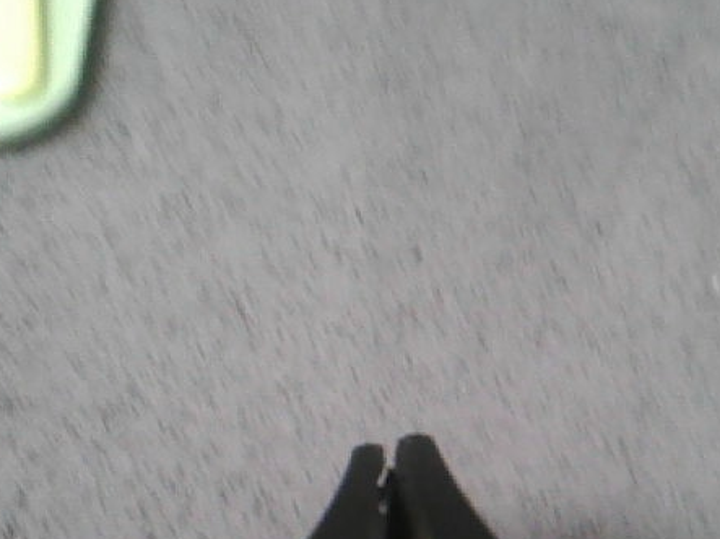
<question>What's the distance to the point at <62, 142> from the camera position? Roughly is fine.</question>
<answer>0.32 m.</answer>
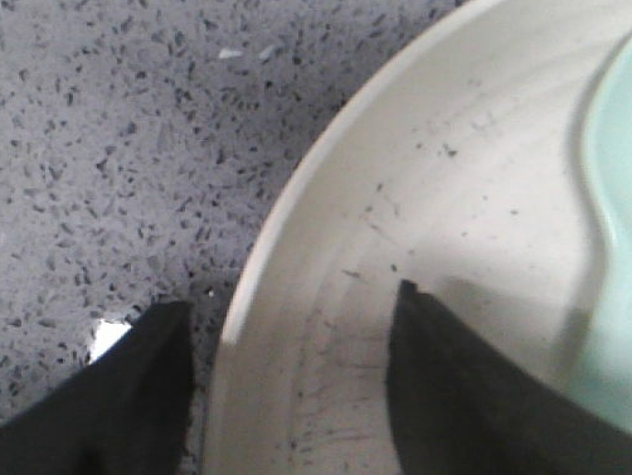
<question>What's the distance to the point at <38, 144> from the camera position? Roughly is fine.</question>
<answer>0.13 m.</answer>
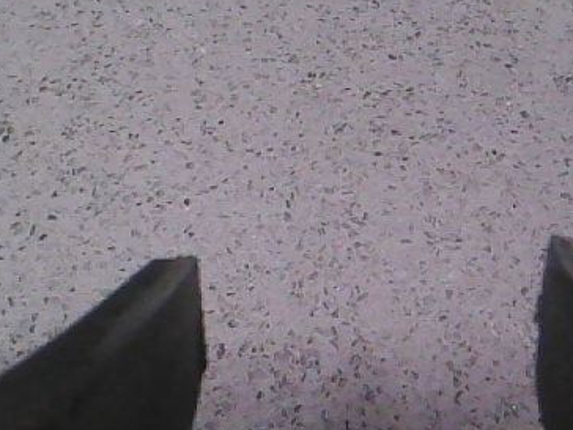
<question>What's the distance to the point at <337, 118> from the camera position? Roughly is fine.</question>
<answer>0.27 m.</answer>
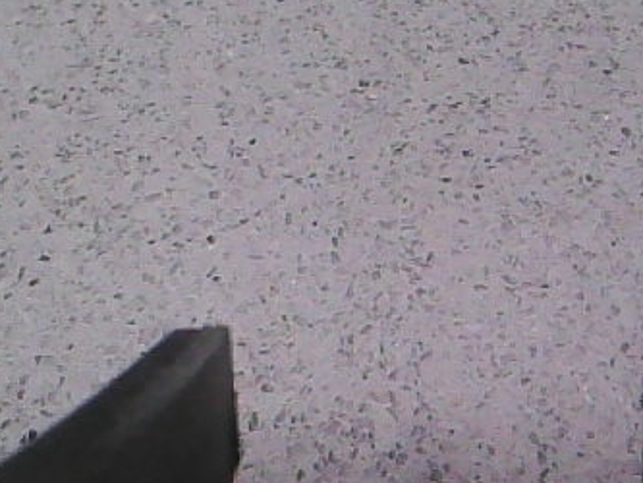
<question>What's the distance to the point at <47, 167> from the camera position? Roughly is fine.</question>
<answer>0.26 m.</answer>
